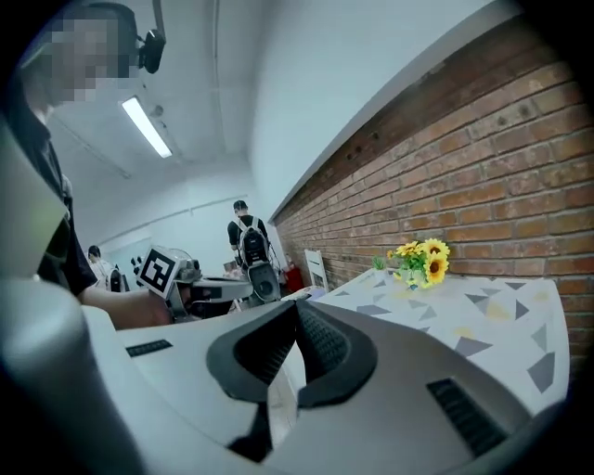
As for the point at 187,173 and the point at 343,274, the farther away is the point at 187,173.
The depth at the point at 234,198 is 2.62 m.
The camera sees the point at 182,198 at a depth of 2.32 m.
The camera is separated from the point at 178,193 by 2.31 m.
The range from the camera to the point at 275,176 is 1.46 m.
The camera's distance to the point at 195,211 comes out to 2.39 m.
